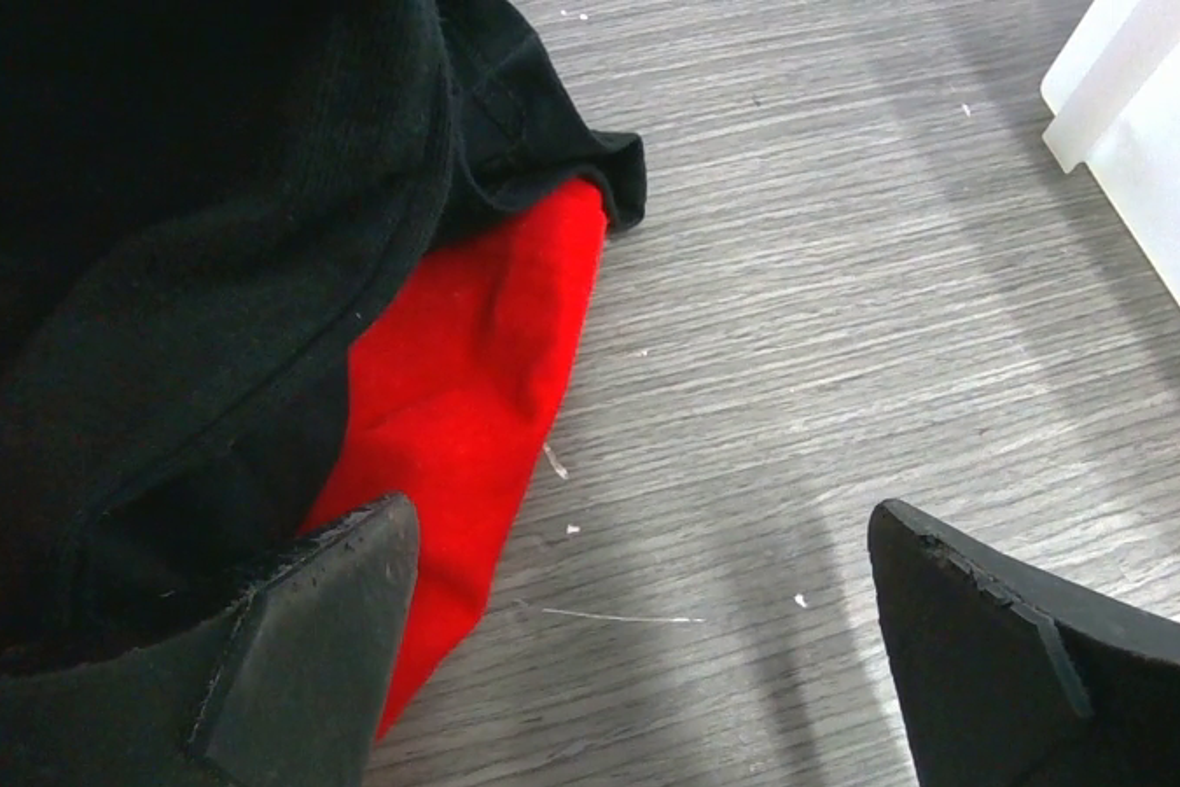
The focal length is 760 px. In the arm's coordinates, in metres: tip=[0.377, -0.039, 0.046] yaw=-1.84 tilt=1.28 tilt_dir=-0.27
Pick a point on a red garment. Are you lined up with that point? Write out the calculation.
Red garment: pixel (462, 357)
Going straight down, the gripper lands at: (644, 552)
Error right in the picture ≈ -0.045 m
Error up in the picture ≈ 0.045 m
Picture right, in the arm's axes = (cos(yaw), sin(yaw)) = (cos(-1.84), sin(-1.84)) = (-0.266, -0.964)
Picture up, in the arm's axes = (-sin(yaw), cos(yaw)) = (0.964, -0.266)
Move = error right × picture right + error up × picture up = -0.045 × (-0.266, -0.964) + 0.045 × (0.964, -0.266) = (0.055, 0.031) m
Goal = tip + move = (0.377, -0.039) + (0.055, 0.031) = (0.432, -0.008) m
Distance to move = √(0.055² + 0.031²) = 0.063 m
Lined up (within 0.02 m)? 0.063 ≥ 0.02, so no
